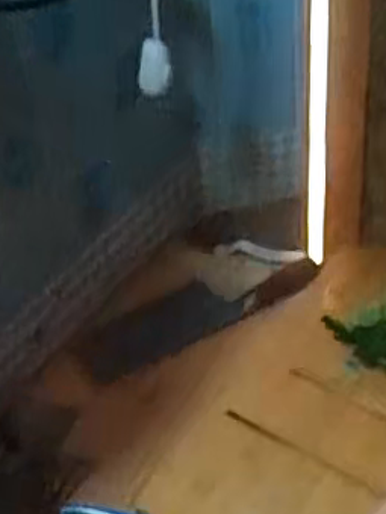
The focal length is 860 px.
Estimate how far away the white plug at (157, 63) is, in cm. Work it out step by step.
Edge pixels: (159, 38), (152, 97)
True size ≈ 6.2 cm
Apparent size = √((159 - 152)² + (97 - 38)²) = 59 px
Depth = focal length · true size / apparent size = 860 · 6.2 / 59 = 90.4 cm
